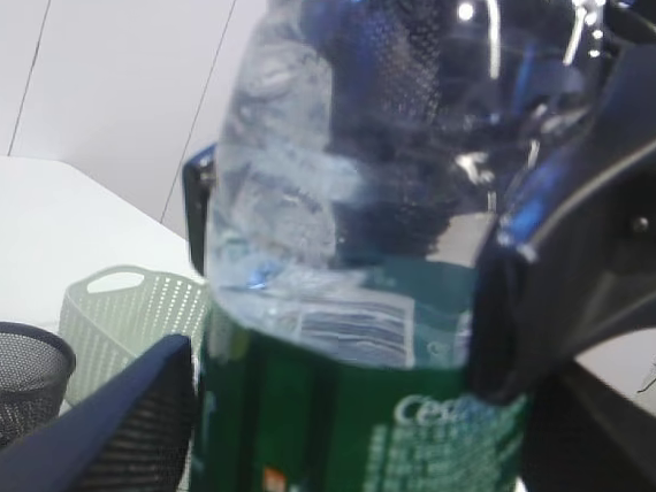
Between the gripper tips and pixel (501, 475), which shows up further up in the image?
The gripper tips are further up in the image.

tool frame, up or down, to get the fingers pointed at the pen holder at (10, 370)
To aim directly at the pen holder at (10, 370), the end effector must shift, in its own frame, down.

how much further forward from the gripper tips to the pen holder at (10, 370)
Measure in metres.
The gripper's remaining advance to be level with the pen holder at (10, 370) is 0.232 m.

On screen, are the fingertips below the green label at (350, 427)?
No.

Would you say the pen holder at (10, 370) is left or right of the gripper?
Horizontally, the pen holder at (10, 370) is offset from the gripper to the left.

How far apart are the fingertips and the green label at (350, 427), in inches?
From the fingertips, the distance to the green label at (350, 427) comes to 1.7 in.

